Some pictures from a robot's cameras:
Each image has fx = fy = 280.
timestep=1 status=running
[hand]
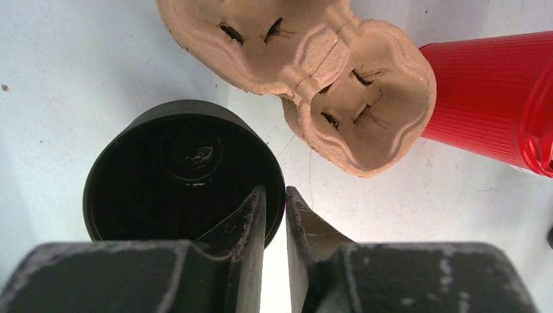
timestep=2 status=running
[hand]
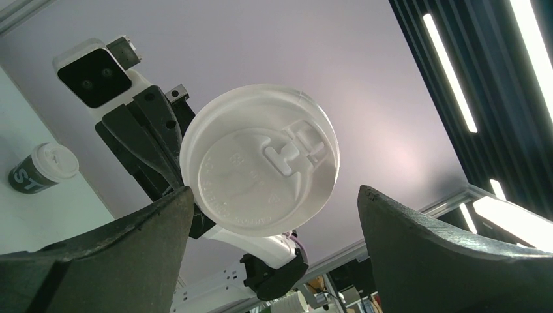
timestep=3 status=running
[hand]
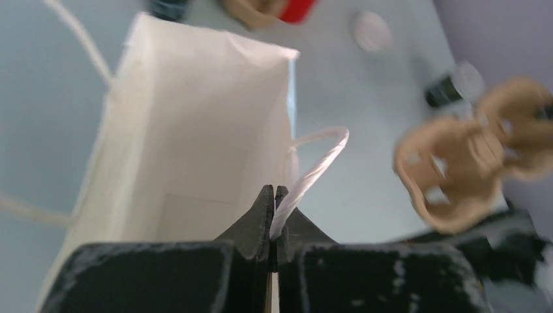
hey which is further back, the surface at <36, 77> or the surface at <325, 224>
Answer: surface at <325, 224>
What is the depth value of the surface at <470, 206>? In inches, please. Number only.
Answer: 10.9
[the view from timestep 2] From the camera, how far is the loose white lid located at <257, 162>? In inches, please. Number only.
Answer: 5.6
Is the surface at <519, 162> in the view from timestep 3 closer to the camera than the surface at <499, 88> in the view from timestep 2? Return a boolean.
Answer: True
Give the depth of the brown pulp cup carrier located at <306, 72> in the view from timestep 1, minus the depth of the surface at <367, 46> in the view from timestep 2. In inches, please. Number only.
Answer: -22.0
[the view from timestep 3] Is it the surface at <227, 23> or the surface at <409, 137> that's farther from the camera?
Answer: surface at <227, 23>
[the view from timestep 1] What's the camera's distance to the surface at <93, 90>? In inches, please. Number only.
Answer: 8.7
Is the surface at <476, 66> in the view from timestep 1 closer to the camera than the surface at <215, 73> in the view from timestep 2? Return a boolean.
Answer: True
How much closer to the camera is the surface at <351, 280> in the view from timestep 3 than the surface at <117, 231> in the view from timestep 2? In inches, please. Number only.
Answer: 2.2
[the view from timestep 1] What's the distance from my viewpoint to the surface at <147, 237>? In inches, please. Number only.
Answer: 6.2
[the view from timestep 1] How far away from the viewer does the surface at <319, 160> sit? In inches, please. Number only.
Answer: 12.0
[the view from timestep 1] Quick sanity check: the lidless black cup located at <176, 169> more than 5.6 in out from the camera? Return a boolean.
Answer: True
